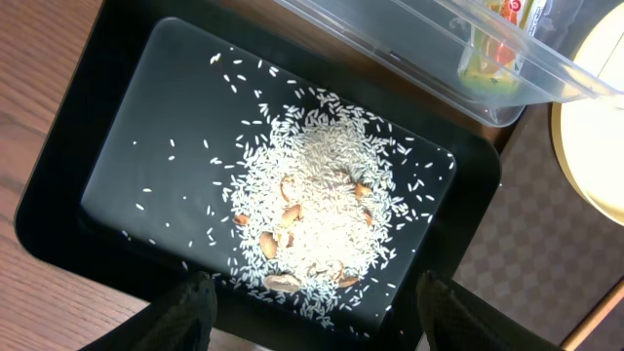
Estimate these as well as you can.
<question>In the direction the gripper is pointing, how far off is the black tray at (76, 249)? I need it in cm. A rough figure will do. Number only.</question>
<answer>10</answer>
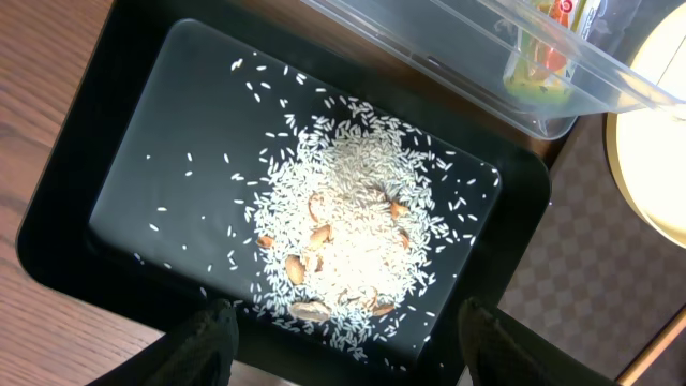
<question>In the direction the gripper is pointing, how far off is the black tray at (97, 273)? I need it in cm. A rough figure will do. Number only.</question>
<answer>10</answer>
